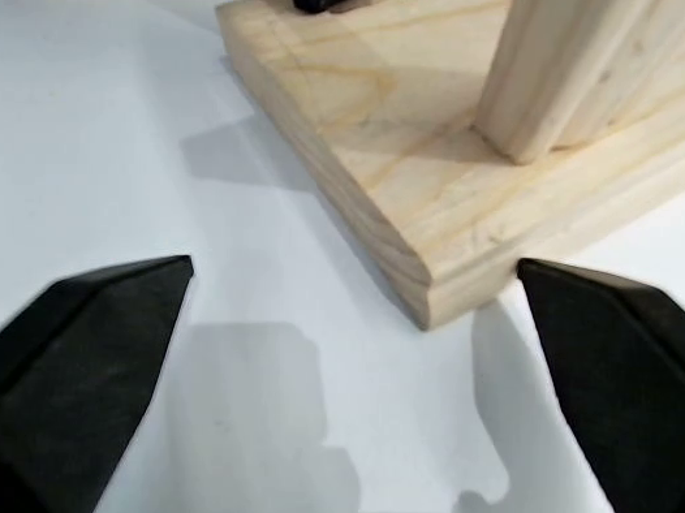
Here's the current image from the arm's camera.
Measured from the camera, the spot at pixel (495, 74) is 9.1 cm away.
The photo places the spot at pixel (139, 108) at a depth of 16.1 cm.
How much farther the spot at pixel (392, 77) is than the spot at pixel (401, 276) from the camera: 2.1 cm.
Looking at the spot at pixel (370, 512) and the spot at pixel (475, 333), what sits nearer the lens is the spot at pixel (370, 512).
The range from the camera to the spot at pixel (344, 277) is 11.3 cm.
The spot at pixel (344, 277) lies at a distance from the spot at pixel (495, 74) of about 6.3 cm.
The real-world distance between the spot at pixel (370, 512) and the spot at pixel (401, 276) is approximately 5.1 cm.
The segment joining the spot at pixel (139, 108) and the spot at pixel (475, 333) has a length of 15.4 cm.
